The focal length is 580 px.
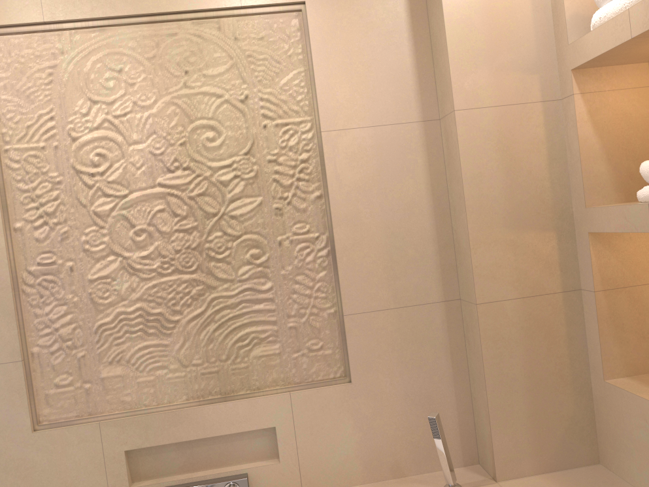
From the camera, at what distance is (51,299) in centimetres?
193

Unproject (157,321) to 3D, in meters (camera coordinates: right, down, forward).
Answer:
(-0.57, 0.27, 1.97)

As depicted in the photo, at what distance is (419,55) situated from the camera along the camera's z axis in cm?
202

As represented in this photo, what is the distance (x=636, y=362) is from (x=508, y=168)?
759 millimetres

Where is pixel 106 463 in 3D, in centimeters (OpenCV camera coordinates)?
(-73, 73, 194)

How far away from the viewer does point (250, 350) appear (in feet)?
6.59

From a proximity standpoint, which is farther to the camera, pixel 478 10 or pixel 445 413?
pixel 445 413

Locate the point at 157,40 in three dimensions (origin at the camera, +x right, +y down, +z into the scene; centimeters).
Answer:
(-56, -68, 195)

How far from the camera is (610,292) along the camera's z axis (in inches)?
74.1

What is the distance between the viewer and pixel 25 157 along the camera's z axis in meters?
1.91

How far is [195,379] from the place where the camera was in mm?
1988

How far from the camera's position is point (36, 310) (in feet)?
6.32

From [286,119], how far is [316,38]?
0.29 metres

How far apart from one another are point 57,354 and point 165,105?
2.98ft

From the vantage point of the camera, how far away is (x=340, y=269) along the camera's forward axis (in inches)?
79.1

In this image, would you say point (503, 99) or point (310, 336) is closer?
point (503, 99)

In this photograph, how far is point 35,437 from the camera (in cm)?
191

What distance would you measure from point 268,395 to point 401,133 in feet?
3.34

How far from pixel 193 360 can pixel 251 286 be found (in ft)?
1.06

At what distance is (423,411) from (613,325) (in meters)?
0.70
